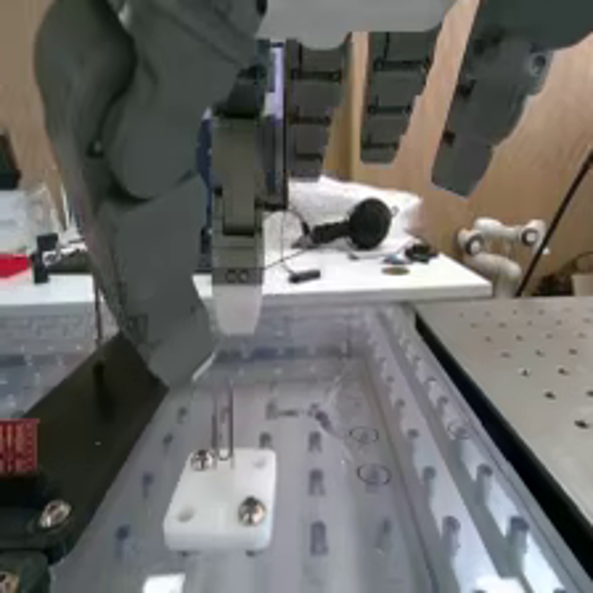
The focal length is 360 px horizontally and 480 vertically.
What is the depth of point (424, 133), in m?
2.318
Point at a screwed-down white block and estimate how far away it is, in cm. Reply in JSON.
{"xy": [226, 504], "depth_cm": 13.6}
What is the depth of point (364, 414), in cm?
19.7
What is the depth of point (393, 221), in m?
0.992
